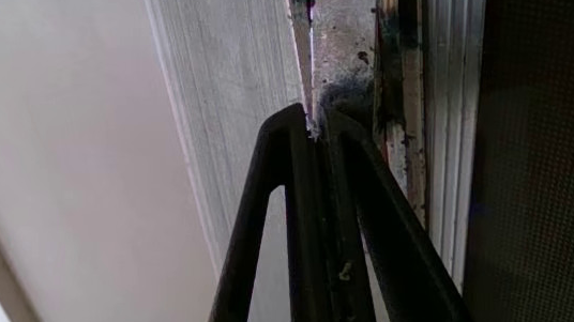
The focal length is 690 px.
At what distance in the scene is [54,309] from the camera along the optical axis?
3.078 ft

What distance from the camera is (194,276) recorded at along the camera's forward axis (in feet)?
2.134

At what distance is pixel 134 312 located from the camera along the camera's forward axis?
783 mm

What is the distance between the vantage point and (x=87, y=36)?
1.662ft

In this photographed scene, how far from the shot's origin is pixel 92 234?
719 millimetres

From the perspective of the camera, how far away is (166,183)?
0.572 meters
